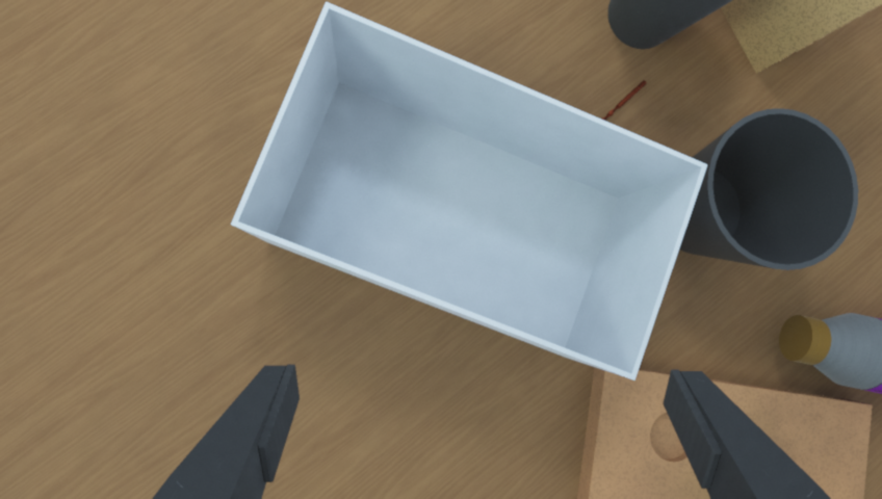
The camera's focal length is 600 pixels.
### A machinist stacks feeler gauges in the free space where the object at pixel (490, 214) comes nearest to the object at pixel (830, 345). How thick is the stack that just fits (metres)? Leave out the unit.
0.129

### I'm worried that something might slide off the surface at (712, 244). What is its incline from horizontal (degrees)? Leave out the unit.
81

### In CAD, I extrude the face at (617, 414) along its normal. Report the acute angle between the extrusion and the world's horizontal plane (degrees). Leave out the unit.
90

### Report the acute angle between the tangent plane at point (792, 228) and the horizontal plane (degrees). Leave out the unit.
81

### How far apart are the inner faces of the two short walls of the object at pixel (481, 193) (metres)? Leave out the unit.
0.198

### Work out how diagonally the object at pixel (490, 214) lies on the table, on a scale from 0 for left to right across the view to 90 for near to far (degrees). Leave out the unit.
21

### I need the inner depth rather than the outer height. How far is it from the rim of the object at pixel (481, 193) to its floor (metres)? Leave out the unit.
0.101

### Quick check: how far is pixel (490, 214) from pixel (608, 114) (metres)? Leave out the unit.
0.107

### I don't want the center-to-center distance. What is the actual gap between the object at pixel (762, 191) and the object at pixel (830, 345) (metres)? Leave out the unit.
0.053

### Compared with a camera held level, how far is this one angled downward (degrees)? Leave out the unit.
82

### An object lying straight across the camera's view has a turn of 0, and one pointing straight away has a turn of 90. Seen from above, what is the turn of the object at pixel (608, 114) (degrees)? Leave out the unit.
43

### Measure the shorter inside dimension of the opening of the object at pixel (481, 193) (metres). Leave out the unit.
0.109

